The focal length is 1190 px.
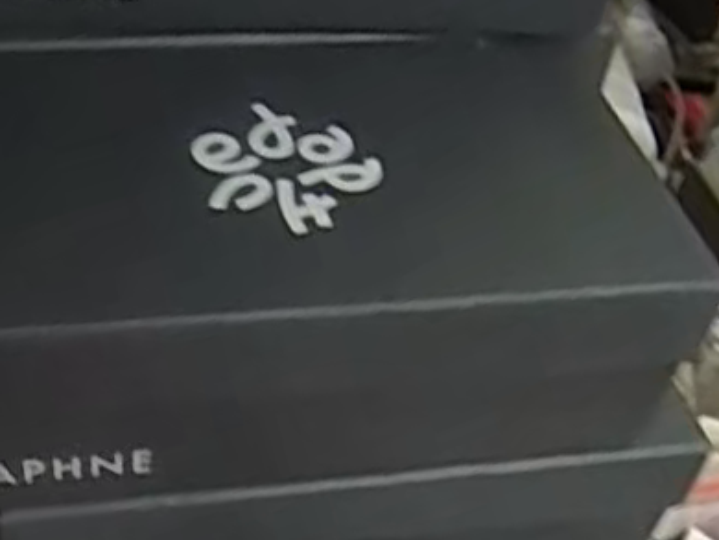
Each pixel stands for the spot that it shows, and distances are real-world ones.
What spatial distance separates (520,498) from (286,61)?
212 millimetres

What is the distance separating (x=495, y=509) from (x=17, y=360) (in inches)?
8.76

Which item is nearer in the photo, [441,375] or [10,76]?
[441,375]

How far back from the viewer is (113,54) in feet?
1.64

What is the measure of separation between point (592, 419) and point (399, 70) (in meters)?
0.17

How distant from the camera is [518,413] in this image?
1.530 feet

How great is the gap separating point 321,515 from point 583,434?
111mm

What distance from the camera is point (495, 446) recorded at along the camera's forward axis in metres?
0.48

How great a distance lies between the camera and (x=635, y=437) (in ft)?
1.62

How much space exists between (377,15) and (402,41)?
0.70 inches

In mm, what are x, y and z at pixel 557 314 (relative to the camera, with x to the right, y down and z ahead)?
(70, 16, 431)

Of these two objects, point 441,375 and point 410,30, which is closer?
point 441,375

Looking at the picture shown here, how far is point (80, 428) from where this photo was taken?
0.41 m

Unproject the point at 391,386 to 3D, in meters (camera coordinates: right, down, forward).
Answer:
(0.012, 0.043, 0.434)

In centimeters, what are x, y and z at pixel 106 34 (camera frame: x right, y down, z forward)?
(-10.6, -9.8, 49.7)

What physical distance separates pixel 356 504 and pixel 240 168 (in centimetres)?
14.3

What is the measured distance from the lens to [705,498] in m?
0.68

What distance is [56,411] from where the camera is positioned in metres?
0.40

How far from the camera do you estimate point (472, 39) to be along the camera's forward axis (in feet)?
1.77

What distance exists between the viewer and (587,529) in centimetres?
53.0
